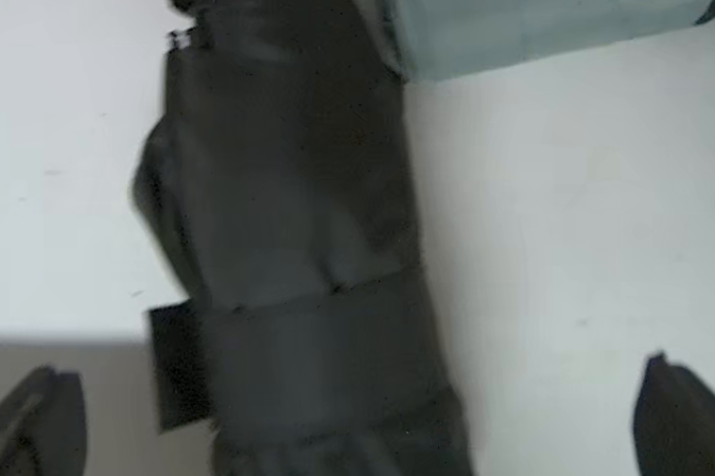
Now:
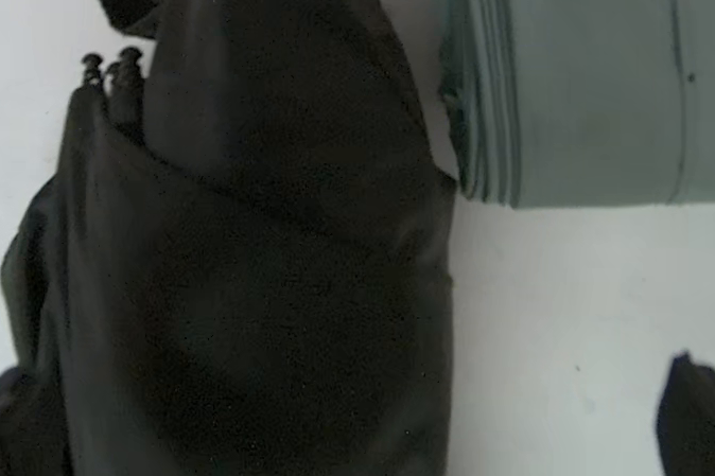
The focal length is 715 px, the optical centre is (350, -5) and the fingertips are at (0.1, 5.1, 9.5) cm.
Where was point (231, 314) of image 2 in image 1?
[278, 121]
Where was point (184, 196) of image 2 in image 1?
[240, 68]
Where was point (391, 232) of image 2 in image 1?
[357, 72]
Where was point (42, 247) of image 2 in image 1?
[156, 154]
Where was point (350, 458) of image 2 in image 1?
[353, 192]
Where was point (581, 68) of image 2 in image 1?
out of view
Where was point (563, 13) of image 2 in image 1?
out of view
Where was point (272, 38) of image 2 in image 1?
out of view
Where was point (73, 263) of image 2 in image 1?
[180, 136]
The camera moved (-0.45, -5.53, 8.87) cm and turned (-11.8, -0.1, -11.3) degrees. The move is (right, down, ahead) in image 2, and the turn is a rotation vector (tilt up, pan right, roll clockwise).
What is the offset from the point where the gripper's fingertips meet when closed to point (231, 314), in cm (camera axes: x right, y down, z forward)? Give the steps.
Same point in image 1: (278, 121)
Lens distortion: small
With the camera's turn undone = (278, 121) rotated by (11.8, 0.1, 11.3) degrees = (272, -43)
Parallax in y = -43 - 314 = -357 px
Pixels from centre = -43 - (-5) = -38 px
Depth = (focal length * move down - pixels from centre * move ahead) / parallax = (715 * (-5.53) - (-38) * 8.87) / (-357) = (-3953.95 - (-337.06)) / (-357) = -3616.89 / (-357) = 10.1 cm
Right of the camera: about -1.7 cm
Down from the camera: about 4.2 cm
From the fingertips = (right, down, depth) - fingertips = (-1.7, 4.2, 10.1) - (0.1, 5.1, 9.5) = (-1.8, -0.9, 0.6) cm
Would closing now pinch that exact spot? maybe
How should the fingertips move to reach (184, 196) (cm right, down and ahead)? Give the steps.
Same point in image 1: (240, 68)
Lens distortion: small
With the camera's turn undone = (240, 68) rotated by (11.8, 0.1, 11.3) degrees = (243, -102)
Parallax in y = -102 - 196 = -298 px
Pixels from centre = -102 - (-5) = -97 px
Depth = (focal length * move down - pixels from centre * move ahead) / parallax = (715 * (-5.53) - (-97) * 8.87) / (-298) = (-3953.95 - (-860.39)) / (-298) = -3093.56 / (-298) = 10.4 cm
Right of the camera: about -2.4 cm
Down from the camera: about 2.7 cm
From the fingertips = (right, down, depth) - fingertips = (-2.4, 2.7, 10.4) - (0.1, 5.1, 9.5) = (-2.5, -2.4, 0.9) cm
Would closing now pinch that exact spot? no
